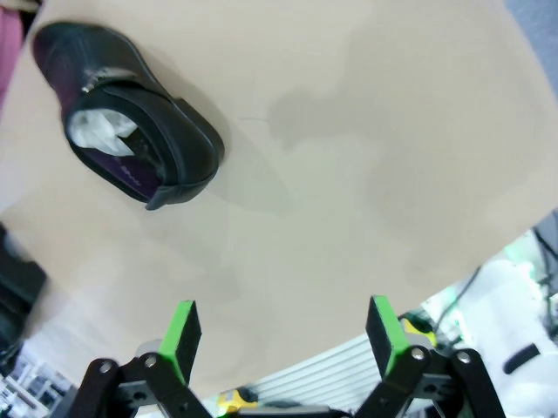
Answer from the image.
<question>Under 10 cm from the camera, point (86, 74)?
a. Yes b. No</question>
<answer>b</answer>
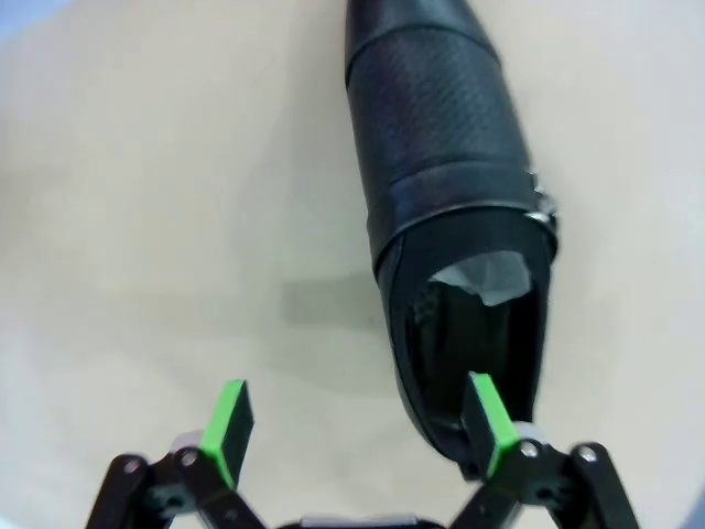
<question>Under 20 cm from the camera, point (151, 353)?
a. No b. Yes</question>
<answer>a</answer>
